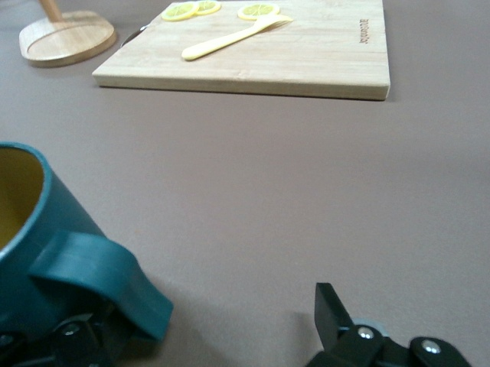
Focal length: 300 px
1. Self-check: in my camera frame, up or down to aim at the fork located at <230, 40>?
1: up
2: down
1
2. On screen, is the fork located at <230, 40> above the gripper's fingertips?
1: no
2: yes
2
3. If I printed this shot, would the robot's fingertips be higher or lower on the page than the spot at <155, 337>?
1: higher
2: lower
1
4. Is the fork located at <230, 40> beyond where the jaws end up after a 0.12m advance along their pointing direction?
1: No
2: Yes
2
